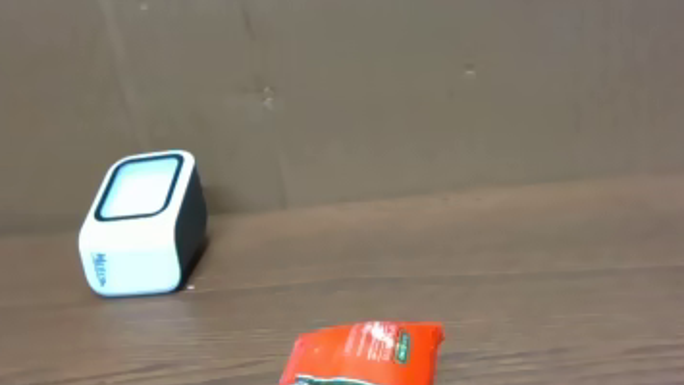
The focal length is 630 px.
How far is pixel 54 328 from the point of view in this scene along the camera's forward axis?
49.6 centimetres

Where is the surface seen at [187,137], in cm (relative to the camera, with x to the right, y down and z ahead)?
(-16.0, -5.6, 64.2)

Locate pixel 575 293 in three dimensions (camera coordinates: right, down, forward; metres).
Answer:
(0.158, 0.069, 0.433)

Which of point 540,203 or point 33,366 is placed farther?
point 540,203

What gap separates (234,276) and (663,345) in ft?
1.06

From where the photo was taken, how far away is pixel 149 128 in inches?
25.38

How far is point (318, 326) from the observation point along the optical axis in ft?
1.45

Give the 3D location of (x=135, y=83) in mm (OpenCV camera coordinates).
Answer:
(-209, -110, 626)

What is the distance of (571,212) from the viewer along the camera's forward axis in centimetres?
54.1

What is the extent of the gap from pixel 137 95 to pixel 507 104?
1.185 ft

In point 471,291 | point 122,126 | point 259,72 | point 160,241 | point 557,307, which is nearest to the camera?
point 557,307

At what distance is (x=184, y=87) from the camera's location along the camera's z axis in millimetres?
621

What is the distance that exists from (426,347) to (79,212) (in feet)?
1.70

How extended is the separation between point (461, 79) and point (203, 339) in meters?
0.32

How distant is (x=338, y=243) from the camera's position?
22.01 inches

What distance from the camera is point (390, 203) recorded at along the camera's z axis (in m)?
0.62

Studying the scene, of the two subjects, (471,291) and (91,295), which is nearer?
(471,291)

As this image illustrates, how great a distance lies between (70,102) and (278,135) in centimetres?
22.6

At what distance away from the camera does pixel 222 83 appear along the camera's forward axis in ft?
2.01

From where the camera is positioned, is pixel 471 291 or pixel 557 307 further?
pixel 471 291

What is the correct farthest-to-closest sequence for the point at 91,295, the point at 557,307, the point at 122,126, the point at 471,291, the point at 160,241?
the point at 122,126, the point at 91,295, the point at 160,241, the point at 471,291, the point at 557,307

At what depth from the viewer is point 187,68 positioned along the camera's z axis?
24.09 inches

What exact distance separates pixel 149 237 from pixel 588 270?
338 mm
